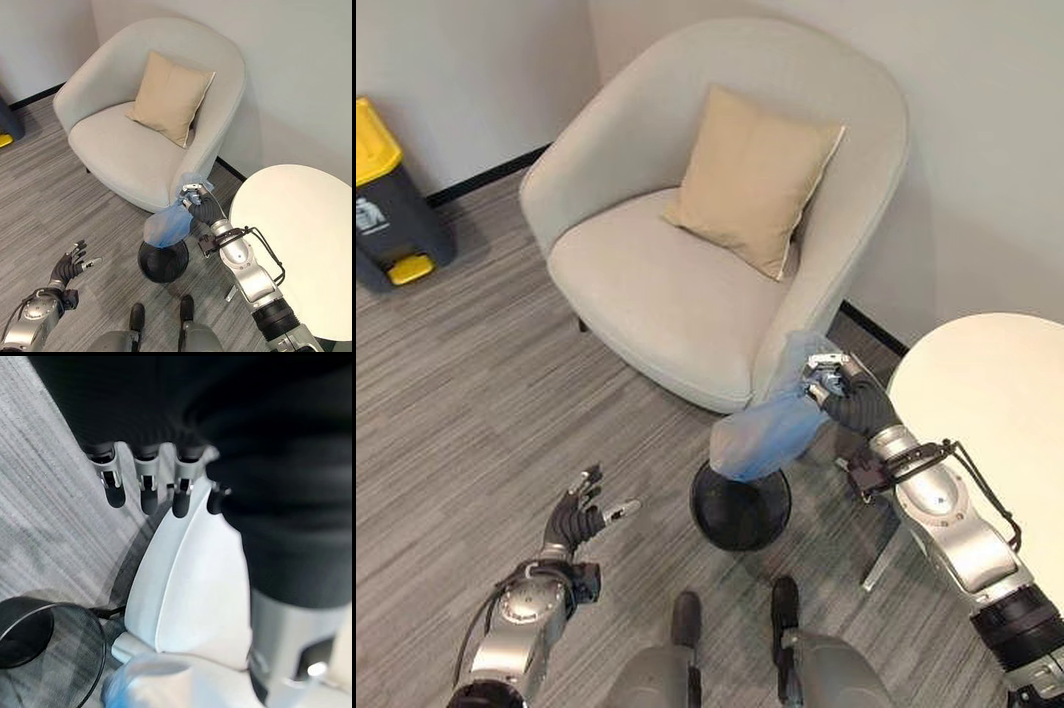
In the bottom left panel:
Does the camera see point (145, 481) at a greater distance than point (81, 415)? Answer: Yes
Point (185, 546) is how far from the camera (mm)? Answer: 573
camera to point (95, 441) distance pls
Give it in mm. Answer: 91
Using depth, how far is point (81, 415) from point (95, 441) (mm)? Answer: 17
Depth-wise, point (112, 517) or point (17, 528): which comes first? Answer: point (17, 528)
